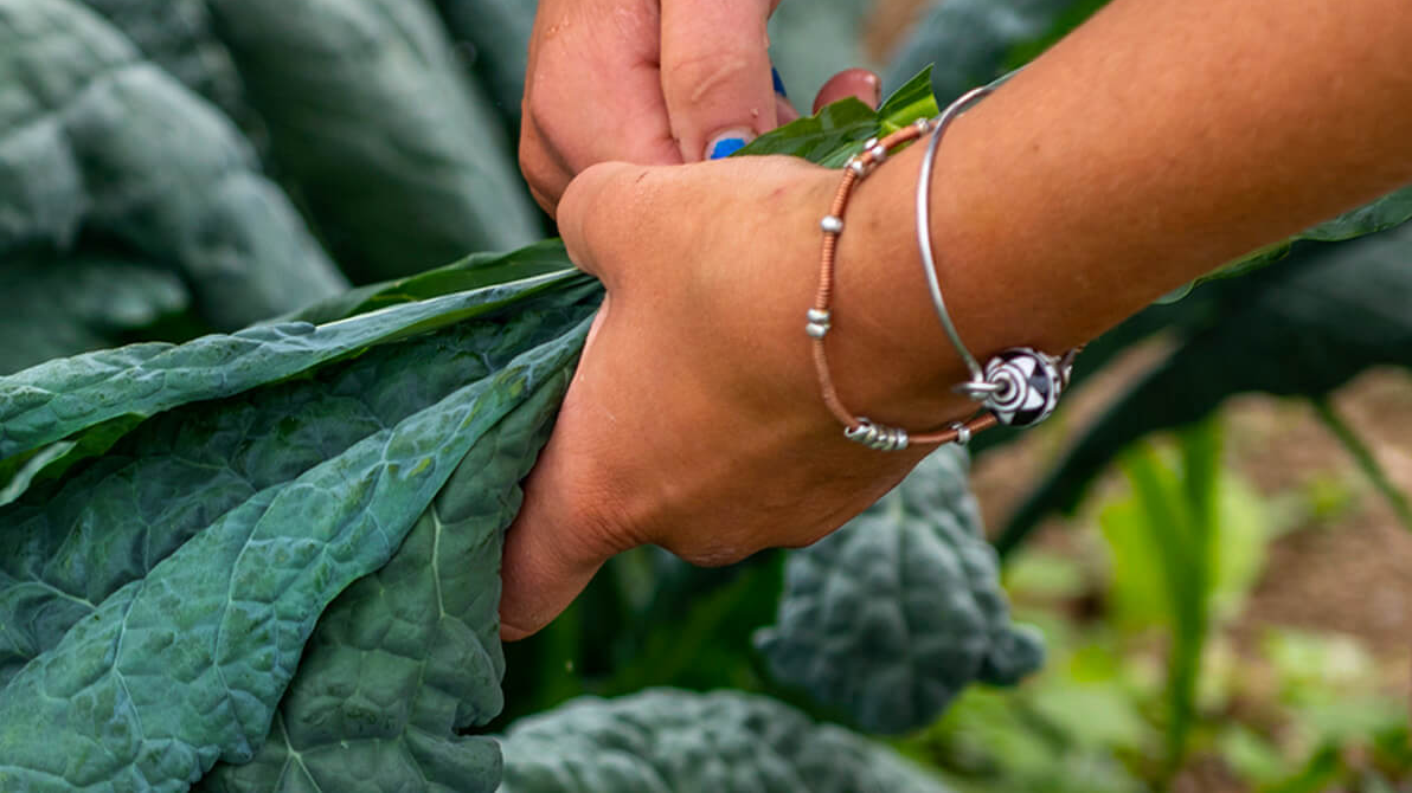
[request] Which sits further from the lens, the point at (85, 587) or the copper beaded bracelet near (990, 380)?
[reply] the point at (85, 587)
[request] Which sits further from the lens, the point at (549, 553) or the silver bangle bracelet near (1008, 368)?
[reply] the point at (549, 553)
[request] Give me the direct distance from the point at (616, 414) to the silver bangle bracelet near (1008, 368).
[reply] 3.5 inches
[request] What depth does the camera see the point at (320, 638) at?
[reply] 20.9 inches
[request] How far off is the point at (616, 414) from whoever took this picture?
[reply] 20.2 inches
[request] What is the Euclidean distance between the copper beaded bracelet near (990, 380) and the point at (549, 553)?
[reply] 4.8 inches
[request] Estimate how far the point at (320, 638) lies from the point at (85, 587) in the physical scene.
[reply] 2.5 inches
